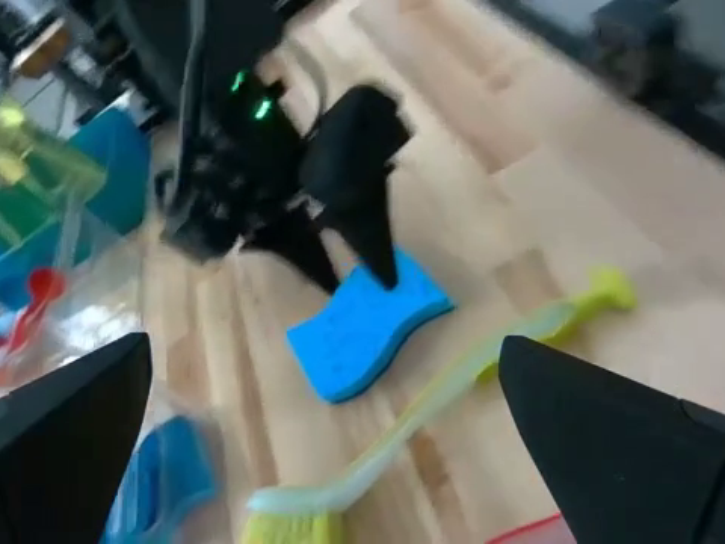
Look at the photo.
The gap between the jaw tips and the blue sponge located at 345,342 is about 223 mm.
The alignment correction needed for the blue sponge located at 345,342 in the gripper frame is 26 mm right and 98 mm down.
